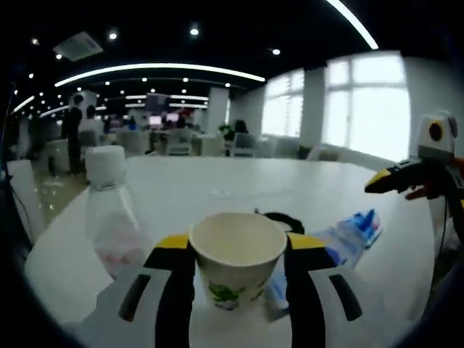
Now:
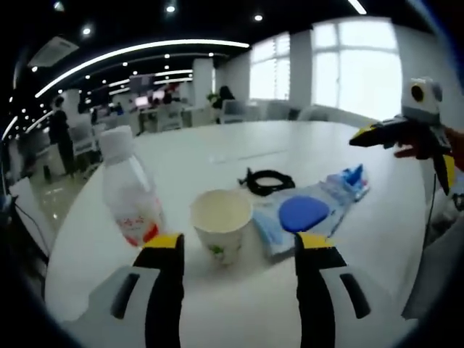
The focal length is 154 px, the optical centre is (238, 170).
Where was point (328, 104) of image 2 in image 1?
[337, 143]
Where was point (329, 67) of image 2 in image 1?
[341, 105]
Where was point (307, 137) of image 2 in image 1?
[316, 178]
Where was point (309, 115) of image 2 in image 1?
[319, 154]
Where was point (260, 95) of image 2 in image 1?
[272, 131]
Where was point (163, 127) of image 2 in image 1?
[172, 151]
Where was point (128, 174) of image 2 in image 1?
[115, 205]
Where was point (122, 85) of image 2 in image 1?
[138, 100]
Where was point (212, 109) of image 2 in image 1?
[223, 139]
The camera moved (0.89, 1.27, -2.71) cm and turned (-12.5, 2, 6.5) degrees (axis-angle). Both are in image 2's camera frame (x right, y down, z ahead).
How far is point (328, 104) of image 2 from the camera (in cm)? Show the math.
Same point in image 1: (337, 143)
Lens distortion: too large to triangulate
Estimated depth: about 223.4 cm
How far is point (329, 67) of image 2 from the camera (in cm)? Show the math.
Same point in image 1: (341, 105)
Lens distortion: too large to triangulate
Estimated depth: about 191.4 cm
